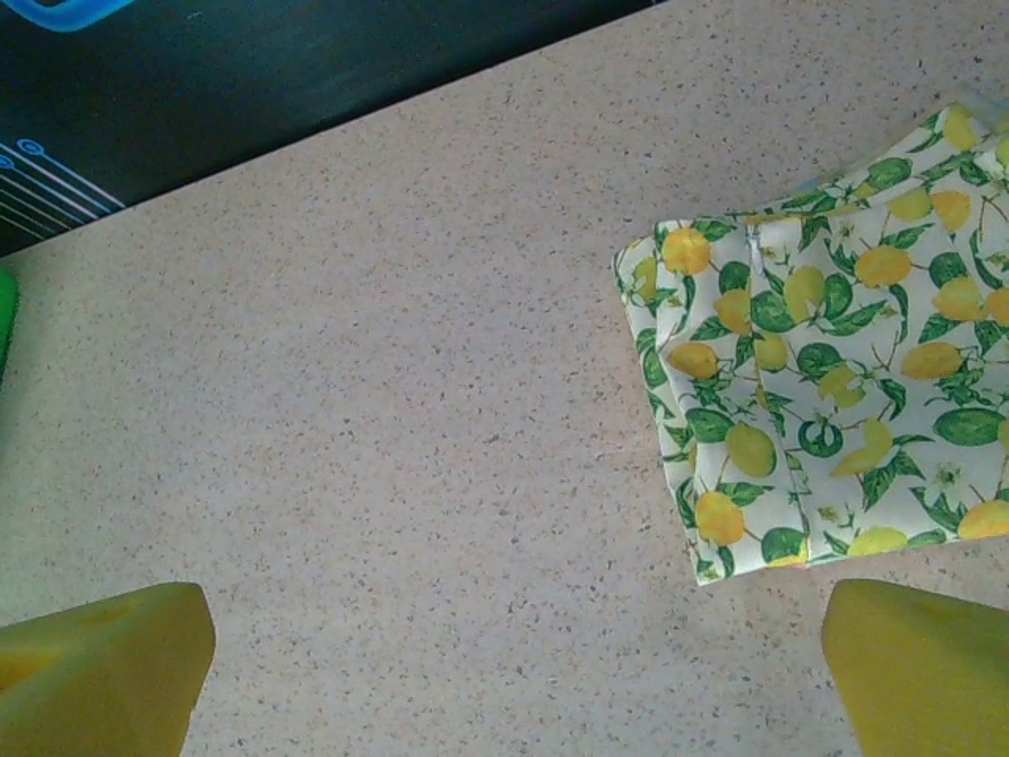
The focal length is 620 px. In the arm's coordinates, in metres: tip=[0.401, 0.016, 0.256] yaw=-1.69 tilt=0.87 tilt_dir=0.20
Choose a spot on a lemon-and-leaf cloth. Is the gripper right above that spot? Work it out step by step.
Lemon-and-leaf cloth: at (822, 331)
Going straight down, the gripper lands at: (686, 610)
Error right in the image ~ 0.081 m
Error up in the image ~ 0.124 m
Image right, in the arm's axes = (cos(yaw), sin(yaw)) = (cos(-1.69), sin(-1.69)) = (-0.119, -0.993)
Image up, in the arm's axes = (-sin(yaw), cos(yaw)) = (0.993, -0.119)
Move = error right * image right + error up * image up = 0.081 * (-0.119, -0.993) + 0.124 * (0.993, -0.119) = (0.113, -0.095) m
New position = tip + move = (0.401, 0.016) + (0.113, -0.095) = (0.514, -0.079) m
Distance to move = sqrt(0.113**2 + (-0.095)**2) = 0.148 m
Lined up (within 0.02 m)? 0.148 >= 0.02, so no
